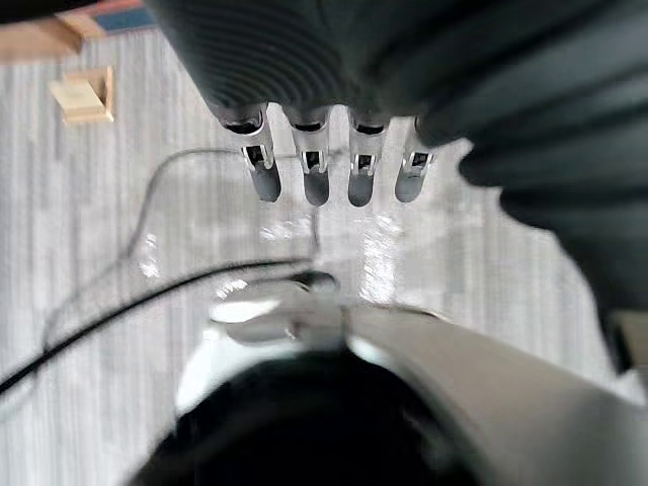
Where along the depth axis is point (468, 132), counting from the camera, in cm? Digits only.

7.9

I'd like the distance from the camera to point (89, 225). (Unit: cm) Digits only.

67.1

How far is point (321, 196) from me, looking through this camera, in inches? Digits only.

6.8

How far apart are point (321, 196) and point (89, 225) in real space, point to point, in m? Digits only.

0.728

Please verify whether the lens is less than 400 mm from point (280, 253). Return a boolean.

false

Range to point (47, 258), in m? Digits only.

0.679

